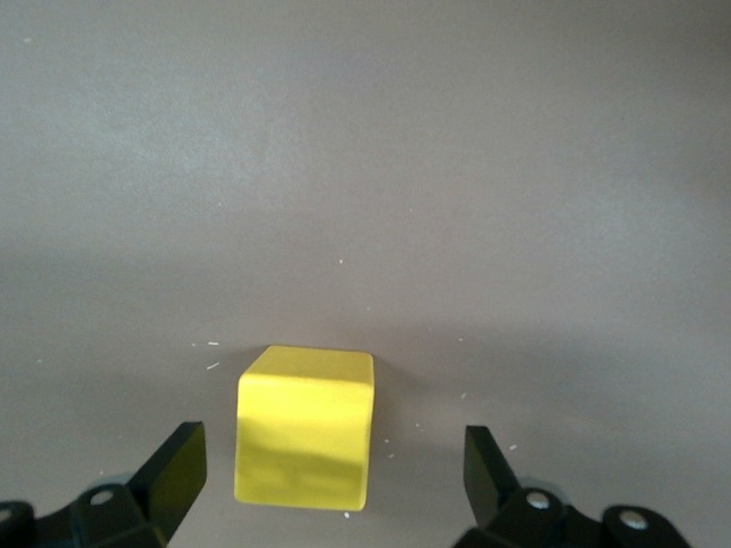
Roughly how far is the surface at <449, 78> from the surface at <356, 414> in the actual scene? Around 0.149 metres, point to point.
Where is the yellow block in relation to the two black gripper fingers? The yellow block is between the two black gripper fingers, on a grey surface.
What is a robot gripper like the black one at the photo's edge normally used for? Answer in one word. Grasping
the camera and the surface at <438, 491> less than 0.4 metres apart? yes
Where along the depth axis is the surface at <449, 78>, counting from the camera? Roughly 0.197 metres from the viewpoint.
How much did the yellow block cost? The photo can't tell us what the yellow block cost.
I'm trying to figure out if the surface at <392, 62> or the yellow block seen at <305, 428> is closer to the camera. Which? the yellow block seen at <305, 428>
